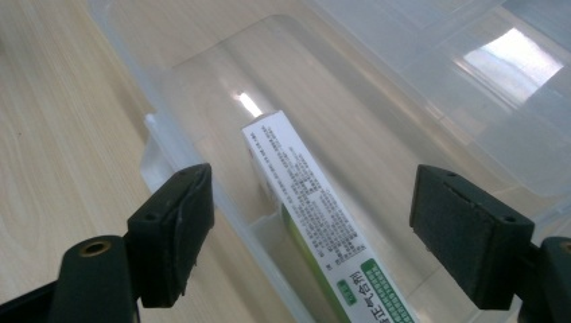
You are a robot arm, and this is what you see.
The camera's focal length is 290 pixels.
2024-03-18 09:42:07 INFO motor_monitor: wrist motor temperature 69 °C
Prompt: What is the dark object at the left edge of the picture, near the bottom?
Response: A black gripper finger

Prompt: So which is further, the spot at (243, 267) or the spot at (403, 108)?
Response: The spot at (403, 108) lies farther out.

Prompt: Tell me which of the spot at (97, 105) and the spot at (311, 300) is more distant from the lens.
Response: The spot at (97, 105) is farther.

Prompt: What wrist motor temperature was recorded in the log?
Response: The log recorded a wrist motor temperature of 69 °C.

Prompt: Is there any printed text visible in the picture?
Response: Yes, there is printed text visible.

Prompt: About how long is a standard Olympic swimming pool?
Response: A standard Olympic swimming pool is 50 metres long.

Prompt: What's the camera's distance to the box near (313, 216)? Roughly is fine.
Response: Roughly 150 millimetres.

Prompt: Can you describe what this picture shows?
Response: A slim white and green carton with printing on it sits in a clear plastic container on a light wood-look surface, with two black gripper fingers on either side.

Prompt: depth from camera for the spot at (158, 46)
Roughly is fine.
Response: Estimated at 319 millimetres.

